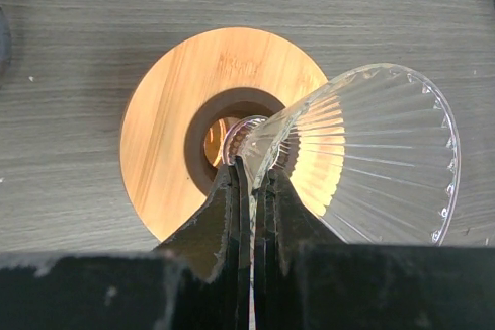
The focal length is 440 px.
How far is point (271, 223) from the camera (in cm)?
9.2
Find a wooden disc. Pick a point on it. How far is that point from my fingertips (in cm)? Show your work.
Where the fingertips would meet: at (254, 176), depth ≈ 14.9 cm
Wooden disc: at (236, 73), depth ≈ 21.6 cm
Ahead = object depth - fingertip depth = 21.6 - 14.9 = 6.7 cm
Right of the fingertips ≈ -1.0 cm
Down from the fingertips ≈ -4.3 cm
Straight-line distance = √(ahead² + right² + down²) = √(6.7² + (-1.0)² + (-4.3)²) = 8.0 cm
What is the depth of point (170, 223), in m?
0.206
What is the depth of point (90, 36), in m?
0.320
